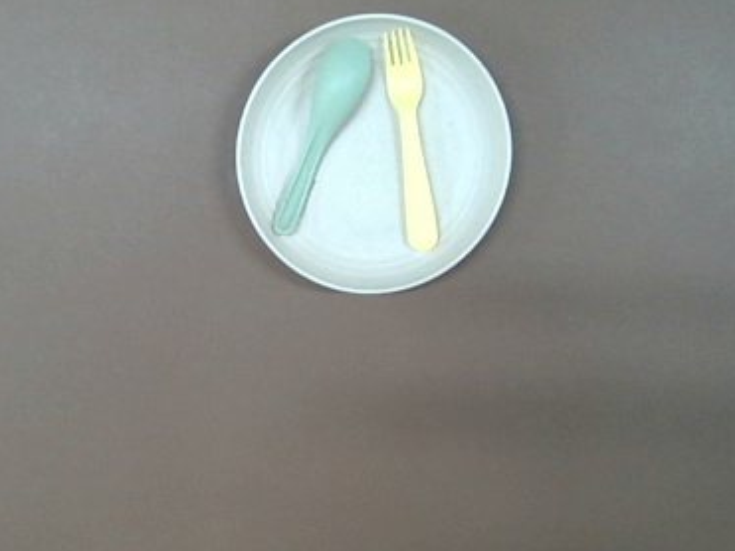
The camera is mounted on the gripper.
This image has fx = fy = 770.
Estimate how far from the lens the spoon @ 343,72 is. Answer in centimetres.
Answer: approx. 55 cm
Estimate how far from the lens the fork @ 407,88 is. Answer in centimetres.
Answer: approx. 56 cm
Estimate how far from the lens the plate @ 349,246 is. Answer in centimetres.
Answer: approx. 59 cm
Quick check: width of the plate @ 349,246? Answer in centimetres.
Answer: approx. 20 cm
